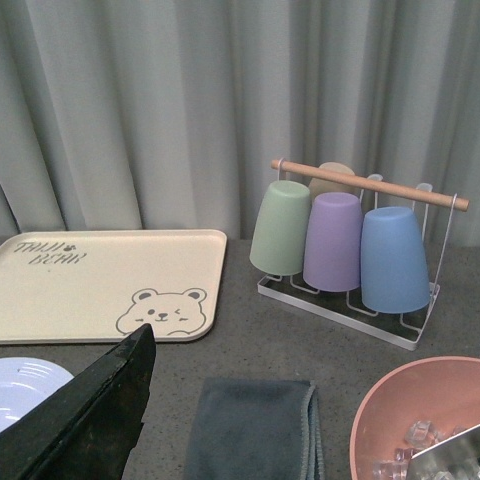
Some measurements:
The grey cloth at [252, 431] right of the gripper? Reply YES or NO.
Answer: NO
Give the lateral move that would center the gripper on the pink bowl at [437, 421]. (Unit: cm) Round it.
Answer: Roughly 13 cm to the right for the pink bowl at [437, 421].
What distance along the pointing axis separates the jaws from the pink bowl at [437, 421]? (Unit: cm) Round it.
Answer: Around 15 cm forward.
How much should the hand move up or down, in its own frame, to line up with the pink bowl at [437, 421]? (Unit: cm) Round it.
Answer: The up/down move of the end effector in its own frame that lines it up with the pink bowl at [437, 421] is 24 cm down.
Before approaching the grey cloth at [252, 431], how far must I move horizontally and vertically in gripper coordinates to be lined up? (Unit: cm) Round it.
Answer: In the tool frame, pointing the fingers straight at the grey cloth at [252, 431] calls for a shift of 3 cm to the left and 27 cm down.
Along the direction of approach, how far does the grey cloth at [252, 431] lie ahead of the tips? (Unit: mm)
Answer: The grey cloth at [252, 431]: 159 mm.
